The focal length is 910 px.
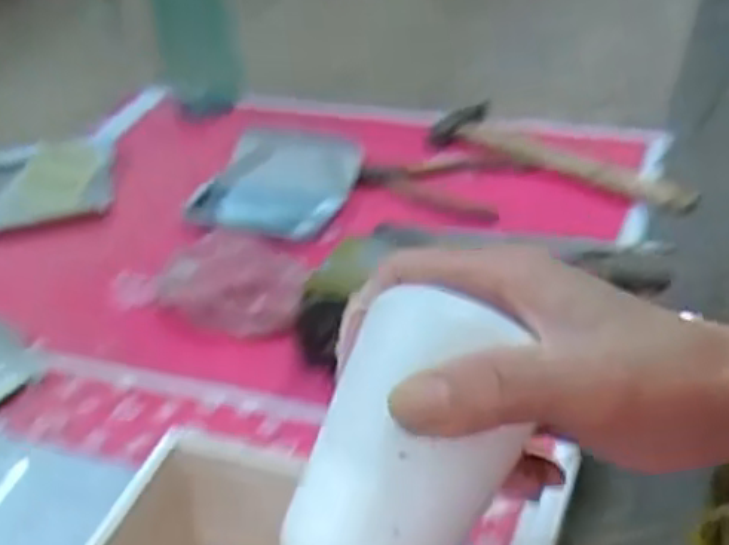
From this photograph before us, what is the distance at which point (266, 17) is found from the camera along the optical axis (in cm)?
105.2

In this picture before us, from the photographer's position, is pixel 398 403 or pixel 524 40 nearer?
pixel 398 403

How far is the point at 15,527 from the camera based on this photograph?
491 mm

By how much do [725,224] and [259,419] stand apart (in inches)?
59.55

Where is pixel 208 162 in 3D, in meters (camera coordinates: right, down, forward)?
(-0.143, -0.101, 0.837)

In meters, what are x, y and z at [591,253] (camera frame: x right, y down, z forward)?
(0.160, -0.013, 0.653)

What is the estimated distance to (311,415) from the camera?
22.75 inches

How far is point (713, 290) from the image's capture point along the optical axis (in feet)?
6.249

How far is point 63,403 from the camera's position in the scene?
0.606 meters

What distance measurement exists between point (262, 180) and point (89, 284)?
0.167 meters

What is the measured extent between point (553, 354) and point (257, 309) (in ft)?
1.319

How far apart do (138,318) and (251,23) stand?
1.670 feet

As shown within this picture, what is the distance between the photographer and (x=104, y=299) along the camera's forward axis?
0.719 meters

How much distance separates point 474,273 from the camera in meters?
0.304

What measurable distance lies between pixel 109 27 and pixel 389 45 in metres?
0.334

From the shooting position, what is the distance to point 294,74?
1183 mm

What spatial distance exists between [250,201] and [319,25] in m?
0.401

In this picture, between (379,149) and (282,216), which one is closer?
(282,216)

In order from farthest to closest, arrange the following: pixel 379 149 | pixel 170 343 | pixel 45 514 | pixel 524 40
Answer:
pixel 524 40 → pixel 379 149 → pixel 170 343 → pixel 45 514

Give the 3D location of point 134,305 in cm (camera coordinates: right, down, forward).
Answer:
(-17.5, 2.5, 68.9)

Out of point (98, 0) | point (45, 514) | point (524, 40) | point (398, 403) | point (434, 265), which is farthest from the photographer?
point (524, 40)

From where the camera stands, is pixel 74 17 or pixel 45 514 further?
pixel 74 17

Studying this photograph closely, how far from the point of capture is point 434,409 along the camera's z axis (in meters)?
0.259
